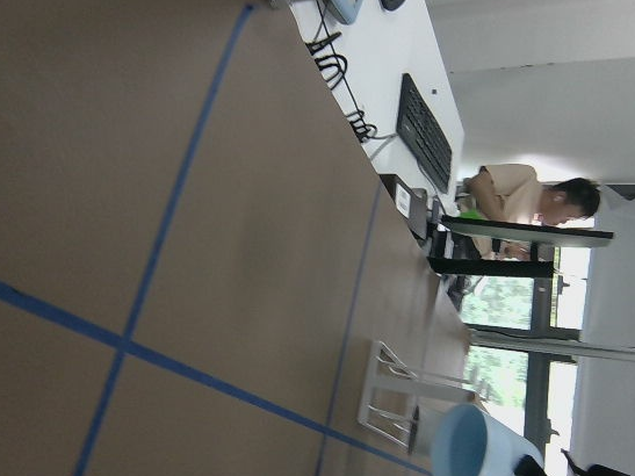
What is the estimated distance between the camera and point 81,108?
38.1 centimetres

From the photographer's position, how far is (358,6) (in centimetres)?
98.2

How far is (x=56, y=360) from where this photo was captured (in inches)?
14.49

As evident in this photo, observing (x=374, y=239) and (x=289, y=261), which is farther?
(x=374, y=239)

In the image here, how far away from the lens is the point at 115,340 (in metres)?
0.413

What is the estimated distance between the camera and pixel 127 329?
42.2 cm

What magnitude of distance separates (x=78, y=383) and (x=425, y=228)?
3.156 feet

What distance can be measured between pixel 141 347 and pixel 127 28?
24.8cm

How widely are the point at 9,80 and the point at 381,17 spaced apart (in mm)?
939

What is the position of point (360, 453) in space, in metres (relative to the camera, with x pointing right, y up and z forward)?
(0.068, -0.340, 0.842)

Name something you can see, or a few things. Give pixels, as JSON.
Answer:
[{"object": "blue cup", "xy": [474, 452]}]

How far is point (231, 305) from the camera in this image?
54.0 cm

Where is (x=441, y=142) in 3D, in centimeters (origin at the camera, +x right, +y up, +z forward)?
(35.2, 27.1, 153.2)

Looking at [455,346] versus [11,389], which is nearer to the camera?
[11,389]

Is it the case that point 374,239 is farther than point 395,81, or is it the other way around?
point 395,81

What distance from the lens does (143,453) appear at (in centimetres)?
43.9

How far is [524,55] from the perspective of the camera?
7.616 feet

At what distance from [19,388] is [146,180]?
17.8 cm
